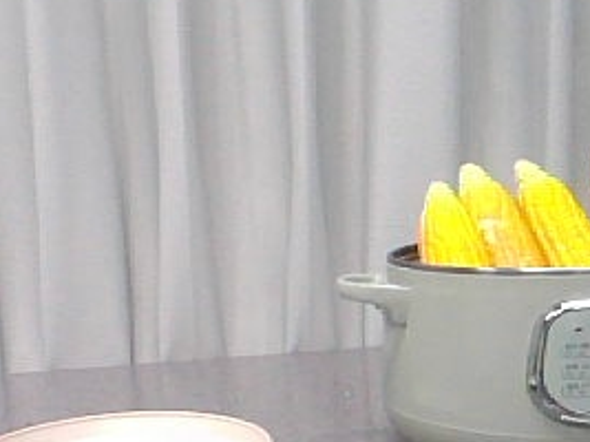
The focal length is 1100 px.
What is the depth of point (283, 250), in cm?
111.0
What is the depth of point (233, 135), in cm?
108.5
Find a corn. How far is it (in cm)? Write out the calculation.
Position in the image: (546, 219)
Edge pixels: (530, 232), (582, 203)
Apparent size = sqrt((582 - 530)**2 + (232 - 203)**2) = 60 px
True size ~ 4.3 cm
Distance = focal length * true size / apparent size = 1100 * 4.3 / 60 = 78.8 cm
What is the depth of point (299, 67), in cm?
104.8
